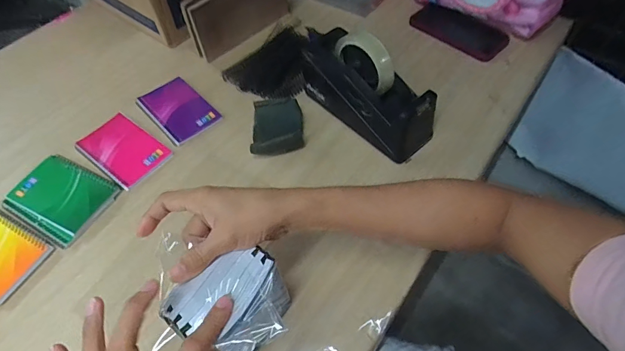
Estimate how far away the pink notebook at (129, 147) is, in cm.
57.0
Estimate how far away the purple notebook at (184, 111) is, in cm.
61.2
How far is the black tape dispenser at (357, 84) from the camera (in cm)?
52.9
